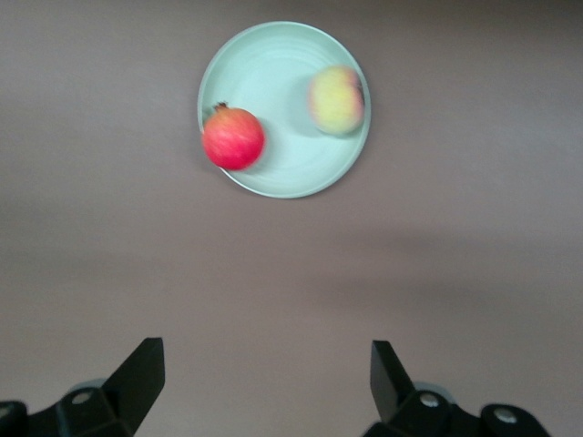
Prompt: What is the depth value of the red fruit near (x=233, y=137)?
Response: about 42.4 centimetres

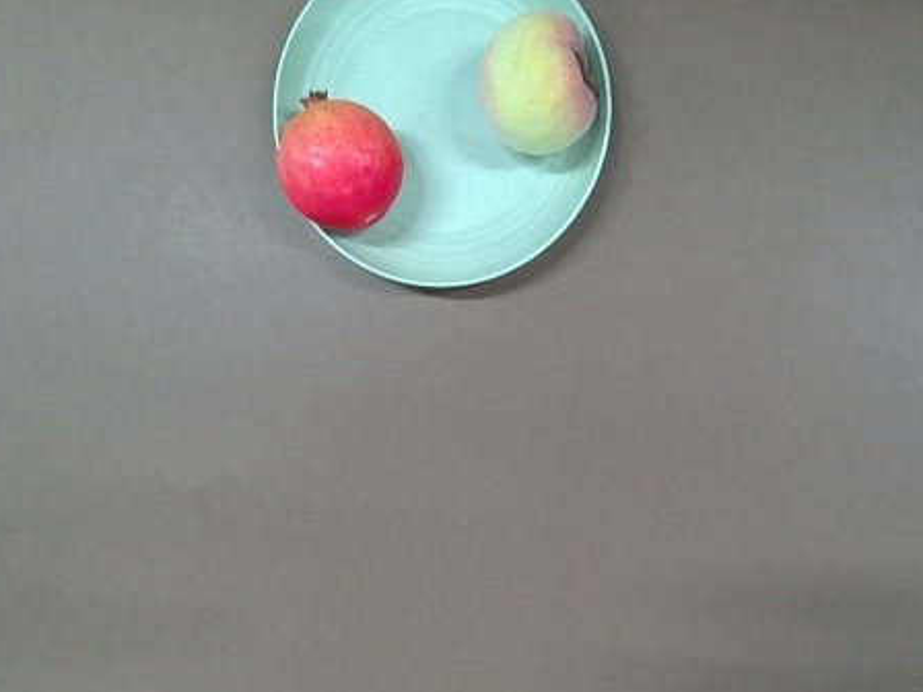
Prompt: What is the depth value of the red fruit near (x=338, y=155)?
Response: about 48.6 centimetres

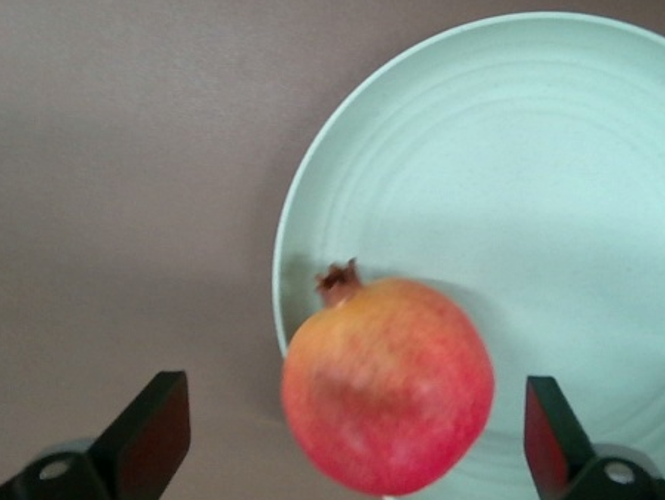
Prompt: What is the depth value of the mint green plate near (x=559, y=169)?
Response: about 26.0 centimetres

